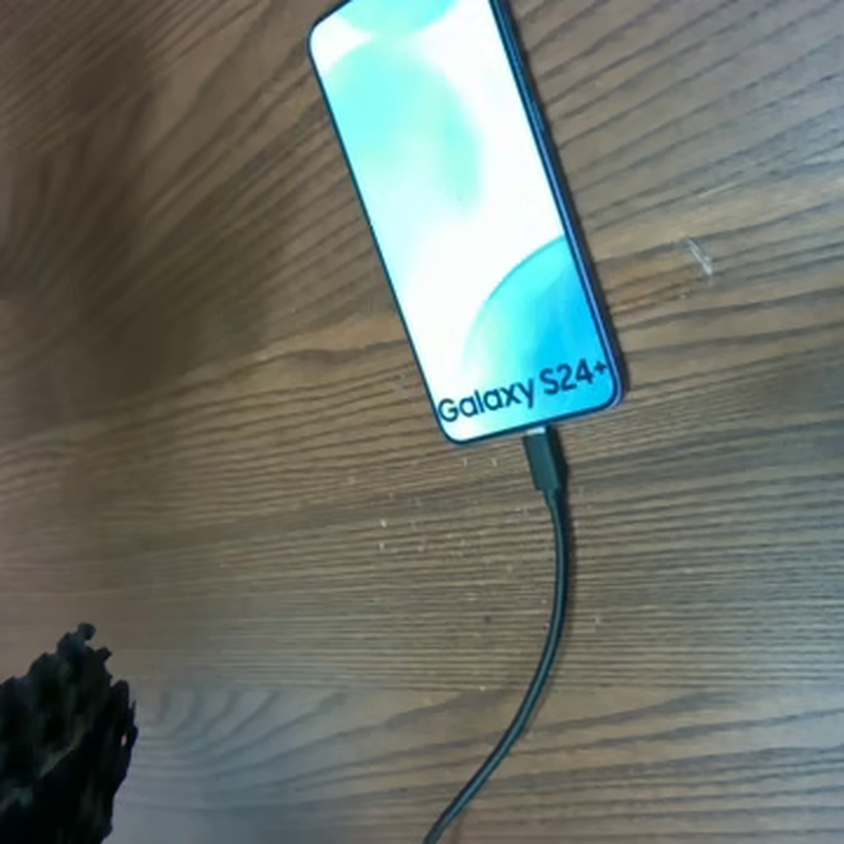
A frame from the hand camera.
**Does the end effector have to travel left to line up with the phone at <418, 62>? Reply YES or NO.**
YES

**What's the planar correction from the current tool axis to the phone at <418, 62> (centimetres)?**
left by 3.3 centimetres, then up by 7.4 centimetres

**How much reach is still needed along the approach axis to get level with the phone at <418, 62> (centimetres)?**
around 20.2 centimetres

